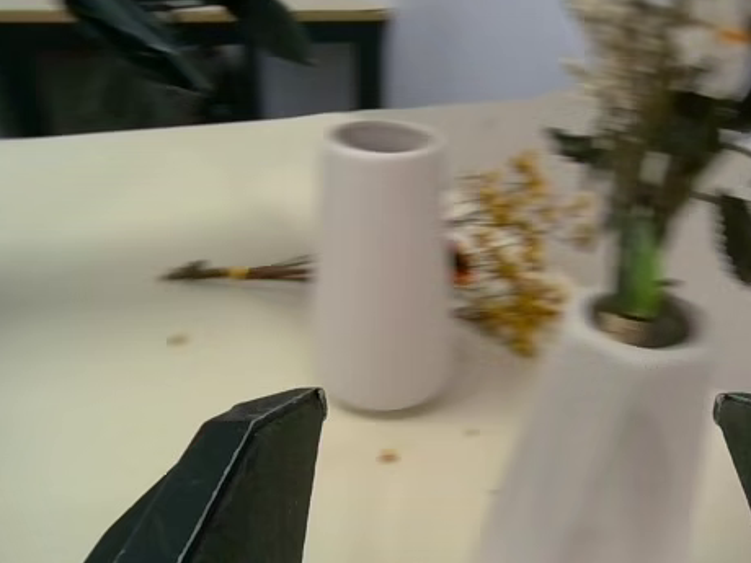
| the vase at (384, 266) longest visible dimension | 147 mm. |
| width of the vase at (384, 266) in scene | 69 mm. |
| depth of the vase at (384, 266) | 306 mm. |
